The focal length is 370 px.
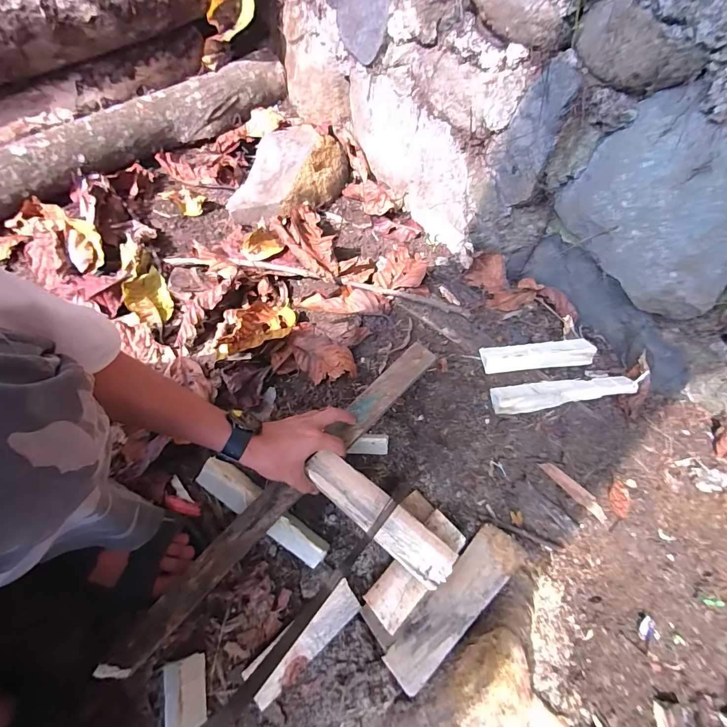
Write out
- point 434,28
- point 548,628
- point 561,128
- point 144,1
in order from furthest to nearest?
point 144,1, point 434,28, point 561,128, point 548,628

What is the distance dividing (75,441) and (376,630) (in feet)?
1.370

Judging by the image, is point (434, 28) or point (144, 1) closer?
point (434, 28)

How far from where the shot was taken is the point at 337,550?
0.514 meters

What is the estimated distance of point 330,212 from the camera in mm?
849

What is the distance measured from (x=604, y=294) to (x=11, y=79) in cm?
125.6

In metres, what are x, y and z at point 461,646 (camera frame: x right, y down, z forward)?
(0.112, 0.325, 0.424)

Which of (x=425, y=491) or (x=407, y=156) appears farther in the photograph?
(x=407, y=156)

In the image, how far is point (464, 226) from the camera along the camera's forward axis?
0.755m

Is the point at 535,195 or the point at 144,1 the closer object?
the point at 535,195

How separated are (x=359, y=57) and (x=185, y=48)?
1.556ft

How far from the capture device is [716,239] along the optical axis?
47.7cm

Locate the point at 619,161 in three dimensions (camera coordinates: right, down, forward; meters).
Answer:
(0.366, -0.289, 0.529)

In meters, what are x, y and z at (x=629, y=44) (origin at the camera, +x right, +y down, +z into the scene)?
(0.335, -0.402, 0.466)

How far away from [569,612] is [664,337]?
1.438 feet

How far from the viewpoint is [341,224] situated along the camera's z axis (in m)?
0.831

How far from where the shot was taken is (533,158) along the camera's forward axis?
587mm

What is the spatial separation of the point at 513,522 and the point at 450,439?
5.76 inches

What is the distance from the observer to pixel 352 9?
0.754m

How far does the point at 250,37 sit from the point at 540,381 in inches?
44.64

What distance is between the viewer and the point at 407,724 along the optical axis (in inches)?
15.73

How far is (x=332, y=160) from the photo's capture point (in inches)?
33.84

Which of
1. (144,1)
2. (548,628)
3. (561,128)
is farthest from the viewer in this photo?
(144,1)
